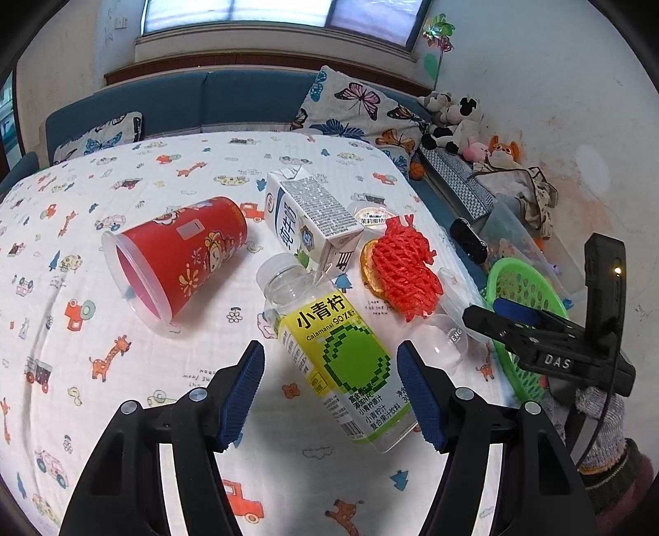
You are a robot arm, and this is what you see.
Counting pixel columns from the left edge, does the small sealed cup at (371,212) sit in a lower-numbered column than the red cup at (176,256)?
no

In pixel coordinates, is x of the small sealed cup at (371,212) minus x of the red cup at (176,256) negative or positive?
positive

